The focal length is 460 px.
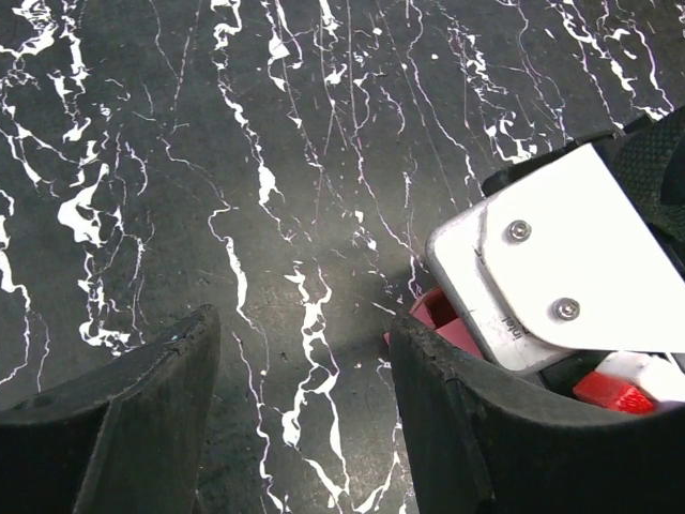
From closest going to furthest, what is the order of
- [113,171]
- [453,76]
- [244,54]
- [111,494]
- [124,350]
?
[111,494] → [124,350] → [113,171] → [244,54] → [453,76]

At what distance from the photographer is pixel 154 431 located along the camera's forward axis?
0.278 ft

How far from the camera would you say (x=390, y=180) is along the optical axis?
13.17 inches

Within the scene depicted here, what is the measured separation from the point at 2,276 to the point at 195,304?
123 millimetres

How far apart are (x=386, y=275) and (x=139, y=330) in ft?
0.541

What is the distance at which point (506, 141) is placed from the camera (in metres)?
0.357

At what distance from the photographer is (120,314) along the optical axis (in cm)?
28.4

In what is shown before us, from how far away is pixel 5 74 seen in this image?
310 millimetres

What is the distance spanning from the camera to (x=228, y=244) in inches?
12.03

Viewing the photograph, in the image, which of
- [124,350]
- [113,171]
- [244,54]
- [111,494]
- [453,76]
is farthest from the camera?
[453,76]

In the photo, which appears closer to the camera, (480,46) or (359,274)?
(359,274)

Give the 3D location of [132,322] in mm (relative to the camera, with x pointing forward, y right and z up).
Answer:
(284, -133, -42)

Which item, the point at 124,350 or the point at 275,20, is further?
the point at 275,20

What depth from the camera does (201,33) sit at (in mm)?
340

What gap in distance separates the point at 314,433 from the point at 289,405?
0.023 metres

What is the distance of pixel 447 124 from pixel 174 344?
299 mm

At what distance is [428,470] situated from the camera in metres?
0.102

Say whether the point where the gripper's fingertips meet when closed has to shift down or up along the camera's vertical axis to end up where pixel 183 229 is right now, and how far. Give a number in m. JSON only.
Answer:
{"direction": "up", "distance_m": 0.037}

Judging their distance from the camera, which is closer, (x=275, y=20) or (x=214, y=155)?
(x=214, y=155)

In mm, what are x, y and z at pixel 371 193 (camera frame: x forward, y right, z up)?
(330, 20, 45)

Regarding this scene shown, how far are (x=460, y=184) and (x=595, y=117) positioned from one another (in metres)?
0.130

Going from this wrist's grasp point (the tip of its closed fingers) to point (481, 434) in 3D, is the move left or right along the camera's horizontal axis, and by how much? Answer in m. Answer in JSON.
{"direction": "right", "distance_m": 0.034}

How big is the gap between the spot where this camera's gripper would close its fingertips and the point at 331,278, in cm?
16.2

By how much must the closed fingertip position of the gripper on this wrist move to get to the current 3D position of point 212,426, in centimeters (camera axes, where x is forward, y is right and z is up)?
(12.8, -6.7, -8.5)

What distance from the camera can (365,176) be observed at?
332mm

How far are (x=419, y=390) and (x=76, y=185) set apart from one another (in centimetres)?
28.4

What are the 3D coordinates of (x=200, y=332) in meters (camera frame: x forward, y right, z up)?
(0.119, -0.037, -0.020)
